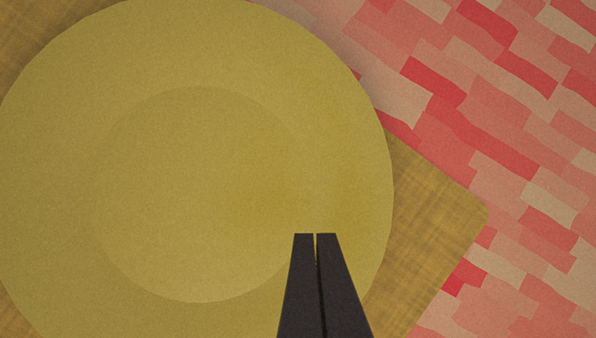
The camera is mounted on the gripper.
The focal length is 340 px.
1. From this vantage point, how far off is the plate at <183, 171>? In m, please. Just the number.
0.213
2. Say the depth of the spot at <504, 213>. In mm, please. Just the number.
241
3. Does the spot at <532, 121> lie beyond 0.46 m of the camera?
no
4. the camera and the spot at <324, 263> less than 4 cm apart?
no
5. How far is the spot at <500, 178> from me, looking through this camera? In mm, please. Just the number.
239
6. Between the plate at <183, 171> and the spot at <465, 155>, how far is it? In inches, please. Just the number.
7.4
